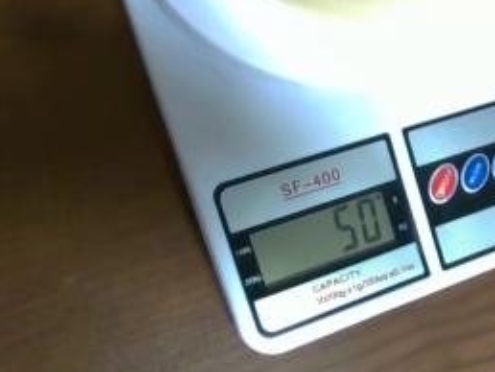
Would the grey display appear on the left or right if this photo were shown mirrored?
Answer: Left.
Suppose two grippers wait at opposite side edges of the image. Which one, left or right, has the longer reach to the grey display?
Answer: Left.
